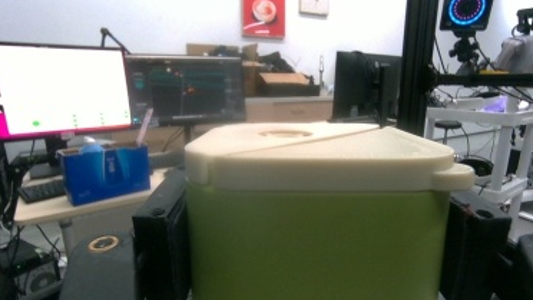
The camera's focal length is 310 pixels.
Does the blue box stretch wider than 9.4cm? Yes or no?
yes
What's the distance from my viewpoint to the blue box? [cm] Reply in plain English.
The blue box is at a depth of 100.4cm.
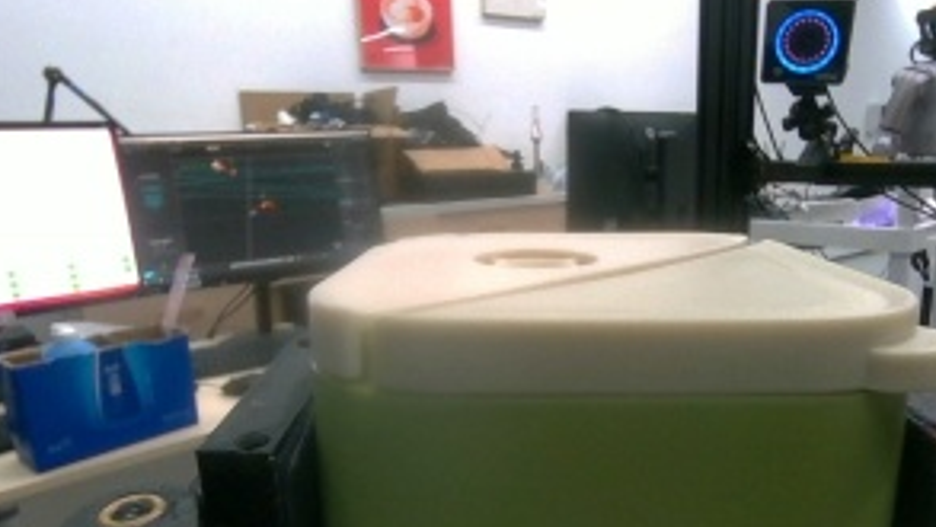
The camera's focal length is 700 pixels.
What's the distance from my viewpoint to the blue box? [cm] Reply in plain English.
The blue box is at a depth of 106.0cm.
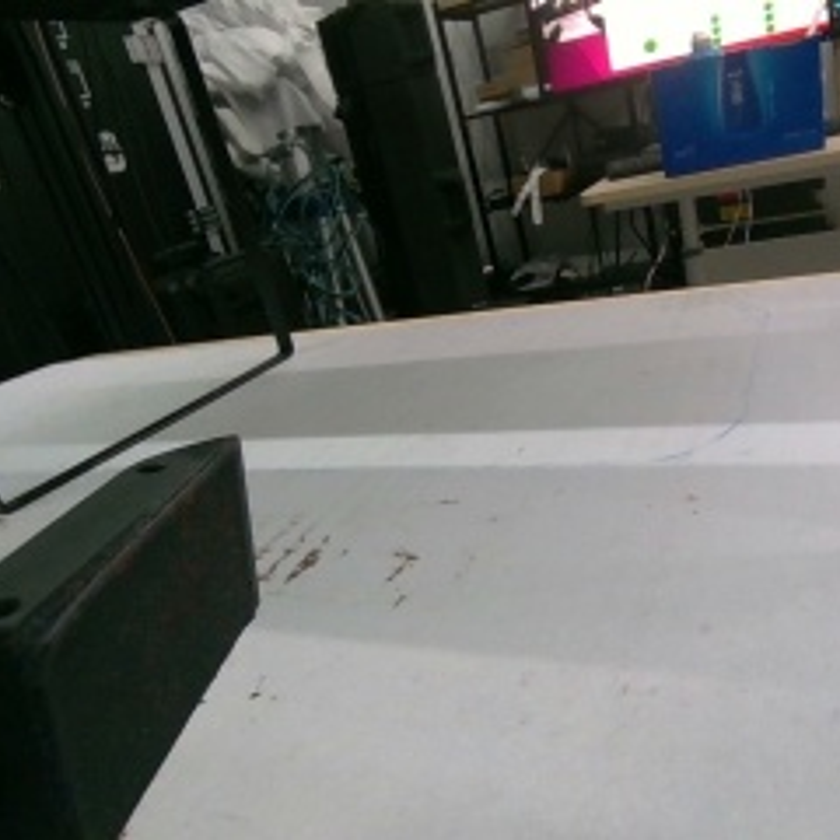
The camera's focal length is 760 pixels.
What's the distance from my viewpoint to the blue box? [cm] Reply in plain English.
The blue box is at a depth of 114.1cm.
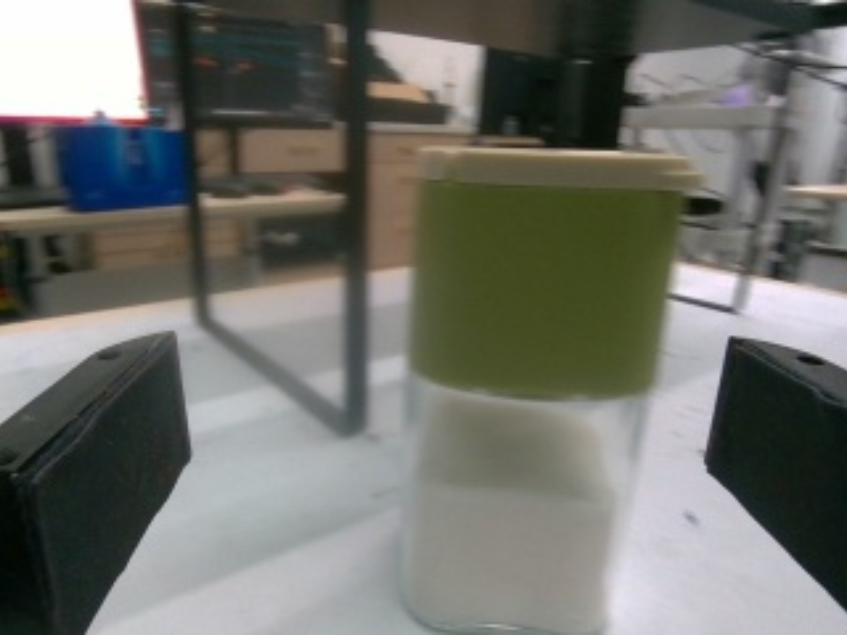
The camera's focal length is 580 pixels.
What's the distance from my viewpoint to the green container? [cm] Reply in plain English.
The green container is at a depth of 11.9cm.
